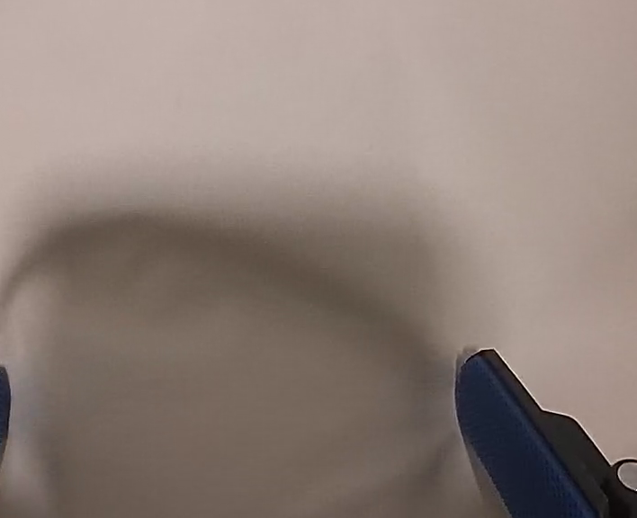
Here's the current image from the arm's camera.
- shallower of pixel (x=526, y=416) and pixel (x=116, y=263): pixel (x=526, y=416)
- pixel (x=570, y=271) depth estimate (cm): 12.3
- real distance pixel (x=571, y=267) to pixel (x=570, y=271) (cm): 0.1
- spatial distance pixel (x=103, y=283) to pixel (x=526, y=416) (cm): 8.8
